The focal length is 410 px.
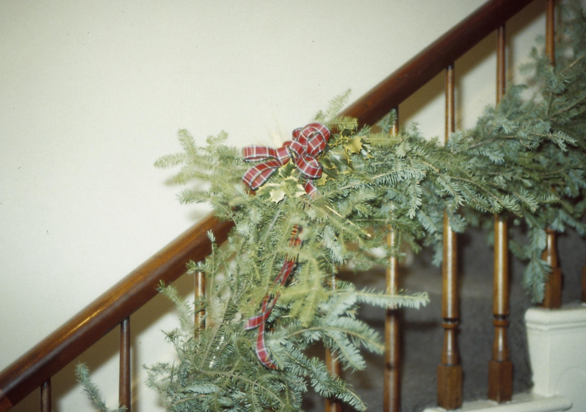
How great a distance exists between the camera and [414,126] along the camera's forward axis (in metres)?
1.01

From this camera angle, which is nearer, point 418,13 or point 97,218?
point 97,218

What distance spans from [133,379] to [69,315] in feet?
0.98

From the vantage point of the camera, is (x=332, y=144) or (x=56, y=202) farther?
(x=56, y=202)

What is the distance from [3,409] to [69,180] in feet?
2.29

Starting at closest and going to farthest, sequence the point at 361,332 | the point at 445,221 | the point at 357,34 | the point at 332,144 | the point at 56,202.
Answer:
the point at 361,332 < the point at 332,144 < the point at 445,221 < the point at 56,202 < the point at 357,34

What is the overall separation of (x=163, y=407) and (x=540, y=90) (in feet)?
5.03

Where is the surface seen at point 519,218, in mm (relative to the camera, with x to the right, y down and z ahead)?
(707, 38, 1265)

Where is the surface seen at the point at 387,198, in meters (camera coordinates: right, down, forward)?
(0.22, -0.02, 0.96)

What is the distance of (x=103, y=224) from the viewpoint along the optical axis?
1.33m

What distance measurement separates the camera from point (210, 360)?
2.80 ft

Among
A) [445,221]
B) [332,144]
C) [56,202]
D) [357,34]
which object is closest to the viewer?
[332,144]

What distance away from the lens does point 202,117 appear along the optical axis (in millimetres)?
1390

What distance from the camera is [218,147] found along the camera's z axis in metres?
0.91

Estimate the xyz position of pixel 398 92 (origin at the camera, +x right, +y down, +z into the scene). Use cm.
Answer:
(27, -29, 106)

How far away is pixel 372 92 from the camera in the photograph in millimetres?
1049

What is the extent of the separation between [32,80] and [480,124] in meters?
1.30

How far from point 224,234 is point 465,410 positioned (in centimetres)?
79

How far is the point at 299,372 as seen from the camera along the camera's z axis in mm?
845

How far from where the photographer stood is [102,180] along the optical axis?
132cm

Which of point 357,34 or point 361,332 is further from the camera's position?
point 357,34

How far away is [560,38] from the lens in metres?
1.61

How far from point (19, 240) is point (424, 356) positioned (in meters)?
1.30
